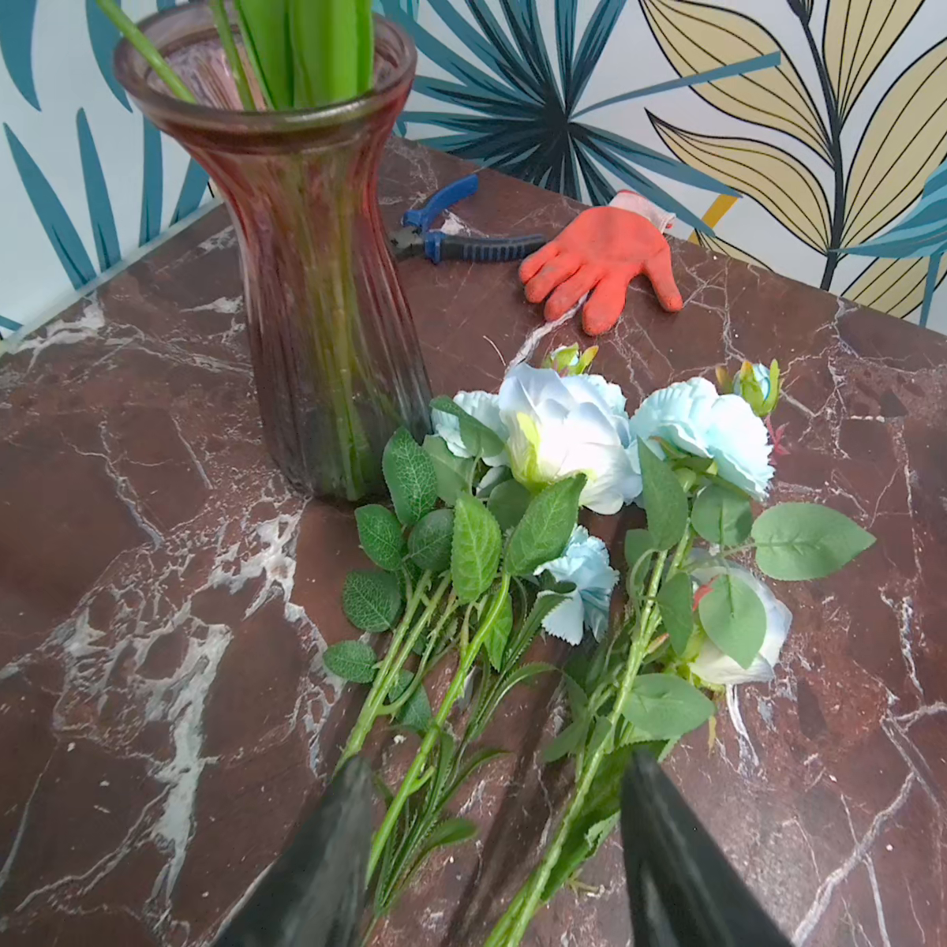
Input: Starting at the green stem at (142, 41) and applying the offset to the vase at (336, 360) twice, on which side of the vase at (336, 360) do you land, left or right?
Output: right
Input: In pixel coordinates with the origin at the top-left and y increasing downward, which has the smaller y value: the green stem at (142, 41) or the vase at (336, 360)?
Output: the green stem
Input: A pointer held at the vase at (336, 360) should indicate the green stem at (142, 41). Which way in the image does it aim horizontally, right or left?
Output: left
